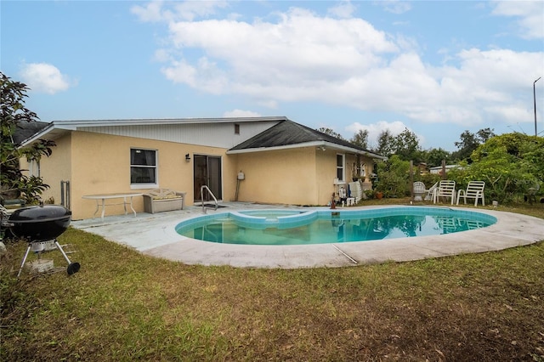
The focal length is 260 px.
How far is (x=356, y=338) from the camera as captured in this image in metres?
2.23

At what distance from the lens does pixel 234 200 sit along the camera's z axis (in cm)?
1374

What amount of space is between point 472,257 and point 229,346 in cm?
403

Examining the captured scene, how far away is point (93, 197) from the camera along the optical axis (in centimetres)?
785

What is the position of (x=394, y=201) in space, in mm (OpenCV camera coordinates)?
(6107, 1035, 12961)

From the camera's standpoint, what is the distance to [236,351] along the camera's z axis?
2113 mm

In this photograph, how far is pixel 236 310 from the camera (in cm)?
270

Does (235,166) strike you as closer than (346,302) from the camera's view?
No

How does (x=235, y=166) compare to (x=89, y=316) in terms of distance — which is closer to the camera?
(x=89, y=316)

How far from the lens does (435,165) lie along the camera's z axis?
3591 cm

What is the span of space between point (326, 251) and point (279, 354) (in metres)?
2.62

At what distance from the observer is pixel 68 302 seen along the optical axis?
113 inches

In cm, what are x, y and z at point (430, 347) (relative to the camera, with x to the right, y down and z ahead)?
(129, 135, 211)

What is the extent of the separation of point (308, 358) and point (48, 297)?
302 cm

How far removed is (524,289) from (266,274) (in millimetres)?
3093

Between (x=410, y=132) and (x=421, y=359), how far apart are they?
113ft

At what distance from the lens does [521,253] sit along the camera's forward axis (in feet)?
14.3

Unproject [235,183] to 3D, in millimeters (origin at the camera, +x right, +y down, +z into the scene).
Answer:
(-1959, 158, 13812)

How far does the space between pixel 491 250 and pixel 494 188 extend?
9.19 metres

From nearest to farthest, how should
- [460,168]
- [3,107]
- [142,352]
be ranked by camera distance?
[142,352] → [3,107] → [460,168]

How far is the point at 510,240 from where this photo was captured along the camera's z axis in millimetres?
5156

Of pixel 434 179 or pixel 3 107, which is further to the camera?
pixel 434 179

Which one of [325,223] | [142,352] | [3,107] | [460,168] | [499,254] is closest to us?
[142,352]
